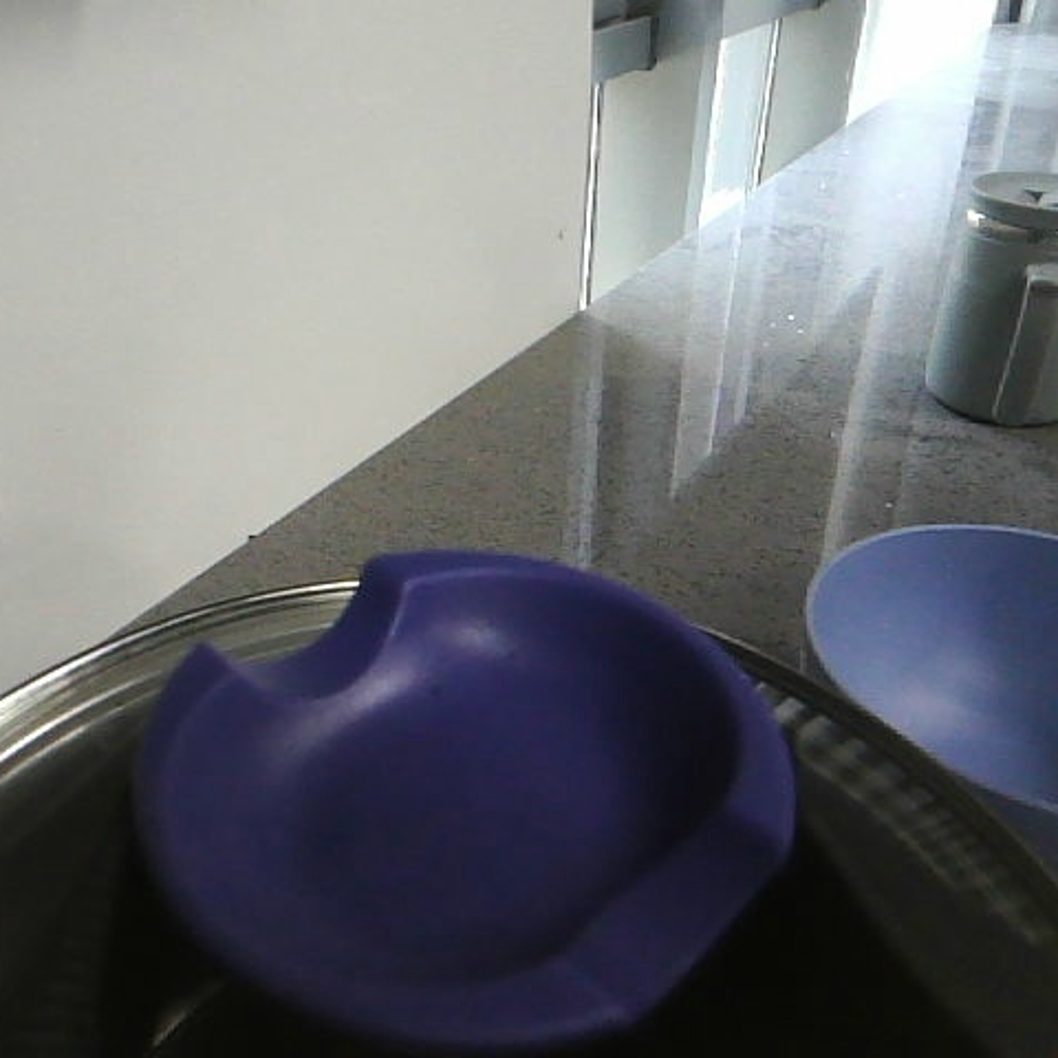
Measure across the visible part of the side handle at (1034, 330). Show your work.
True span ≈ 9.4 cm
Edge pixels: (1012, 424), (1050, 263)
Span in pixels = √((1050 − 1012)² + (424 − 263)²) = 165 px
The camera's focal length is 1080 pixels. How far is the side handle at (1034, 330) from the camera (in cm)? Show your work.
Distance from the camera = focal length × true span ÷ span in pixels = 1080 × 9.4 ÷ 165 = 61.5 cm
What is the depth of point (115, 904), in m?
0.105
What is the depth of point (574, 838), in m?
0.098
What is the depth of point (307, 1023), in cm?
8.0
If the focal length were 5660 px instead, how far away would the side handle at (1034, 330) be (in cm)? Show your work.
Distance from the camera = focal length × true span ÷ span in pixels = 5660 × 9.4 ÷ 165 = 322.4 cm
